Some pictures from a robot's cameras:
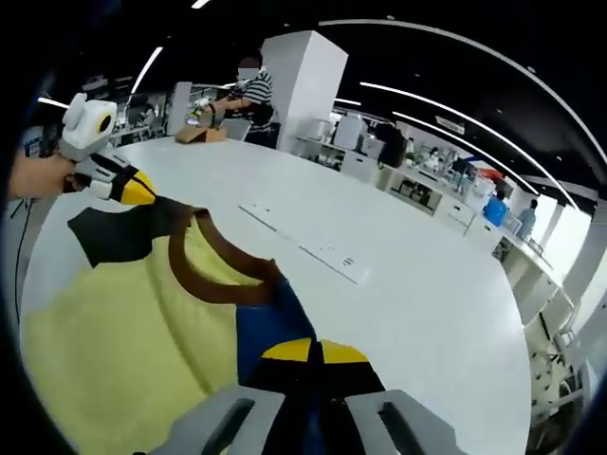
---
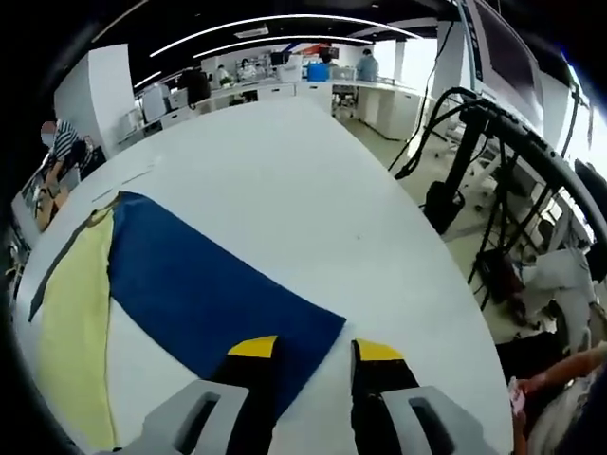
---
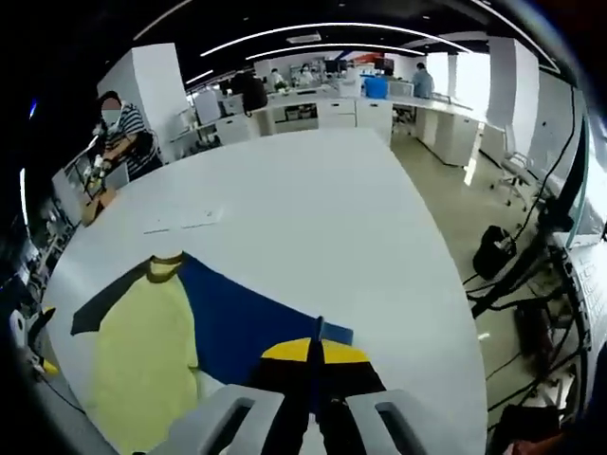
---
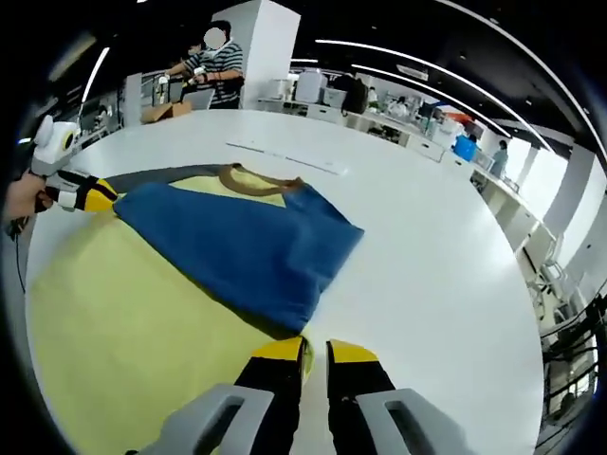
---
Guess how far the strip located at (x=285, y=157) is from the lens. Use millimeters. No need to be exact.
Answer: 377
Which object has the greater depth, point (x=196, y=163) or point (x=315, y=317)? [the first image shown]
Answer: point (x=196, y=163)
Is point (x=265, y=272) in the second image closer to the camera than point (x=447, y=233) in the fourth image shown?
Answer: Yes.
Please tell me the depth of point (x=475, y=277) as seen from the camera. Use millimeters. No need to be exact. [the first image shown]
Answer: 396
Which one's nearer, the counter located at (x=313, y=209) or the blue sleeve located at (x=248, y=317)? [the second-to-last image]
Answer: blue sleeve
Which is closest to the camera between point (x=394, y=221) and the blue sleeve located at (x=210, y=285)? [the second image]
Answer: blue sleeve located at (x=210, y=285)
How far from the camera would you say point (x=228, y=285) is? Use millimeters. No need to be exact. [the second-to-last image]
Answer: 280
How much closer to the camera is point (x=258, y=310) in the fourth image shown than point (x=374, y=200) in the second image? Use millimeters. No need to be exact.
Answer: 51
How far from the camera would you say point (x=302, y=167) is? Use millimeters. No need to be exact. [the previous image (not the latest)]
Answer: 527
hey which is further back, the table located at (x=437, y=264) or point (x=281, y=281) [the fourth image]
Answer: table located at (x=437, y=264)
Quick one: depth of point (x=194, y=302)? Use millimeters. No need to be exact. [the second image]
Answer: 129
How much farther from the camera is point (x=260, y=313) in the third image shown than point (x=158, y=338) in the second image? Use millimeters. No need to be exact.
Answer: 134
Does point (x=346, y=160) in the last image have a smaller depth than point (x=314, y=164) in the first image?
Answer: Yes.
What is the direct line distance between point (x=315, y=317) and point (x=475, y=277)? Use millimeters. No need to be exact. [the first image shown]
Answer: 456
